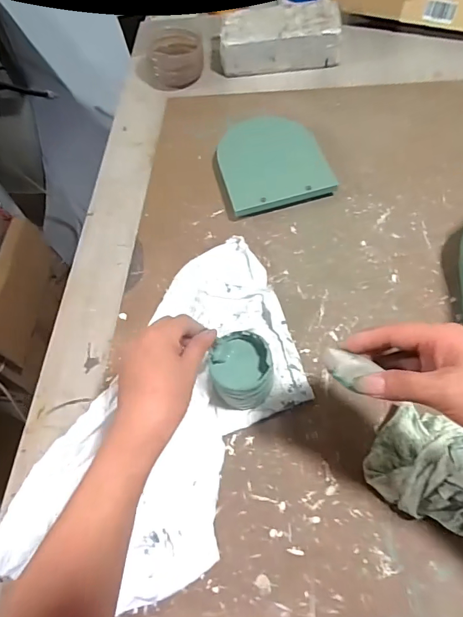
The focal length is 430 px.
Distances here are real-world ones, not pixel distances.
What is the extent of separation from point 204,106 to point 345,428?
1.913 feet

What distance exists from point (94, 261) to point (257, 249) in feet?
0.76

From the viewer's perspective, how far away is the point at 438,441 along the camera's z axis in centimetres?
39.6

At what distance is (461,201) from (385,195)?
99 millimetres

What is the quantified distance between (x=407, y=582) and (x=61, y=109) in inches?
64.87

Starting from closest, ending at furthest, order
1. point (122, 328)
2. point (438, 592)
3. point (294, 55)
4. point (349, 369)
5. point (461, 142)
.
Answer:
point (349, 369) < point (438, 592) < point (122, 328) < point (461, 142) < point (294, 55)

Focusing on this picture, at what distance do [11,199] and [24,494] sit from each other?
1.62 m

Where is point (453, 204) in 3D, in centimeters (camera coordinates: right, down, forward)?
(30.5, -14.3, 58.4)

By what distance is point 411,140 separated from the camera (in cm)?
66.0

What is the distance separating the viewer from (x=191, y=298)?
0.54 meters

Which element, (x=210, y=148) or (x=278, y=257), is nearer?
(x=278, y=257)

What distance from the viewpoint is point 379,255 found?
55.4cm

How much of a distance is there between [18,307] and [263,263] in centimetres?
104.9

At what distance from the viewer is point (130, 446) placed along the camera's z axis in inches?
12.52

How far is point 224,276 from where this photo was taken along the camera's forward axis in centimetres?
54.7

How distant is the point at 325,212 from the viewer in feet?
1.97

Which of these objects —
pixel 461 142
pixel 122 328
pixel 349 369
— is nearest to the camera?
pixel 349 369

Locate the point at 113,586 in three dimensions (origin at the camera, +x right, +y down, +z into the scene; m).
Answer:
(-0.079, 0.186, 0.285)

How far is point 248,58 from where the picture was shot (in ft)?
2.46

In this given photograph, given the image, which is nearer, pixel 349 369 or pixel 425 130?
pixel 349 369

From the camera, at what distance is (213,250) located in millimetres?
568

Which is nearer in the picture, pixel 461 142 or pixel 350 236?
pixel 350 236

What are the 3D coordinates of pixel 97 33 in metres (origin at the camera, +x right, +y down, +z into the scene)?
(-0.353, -0.725, 1.124)
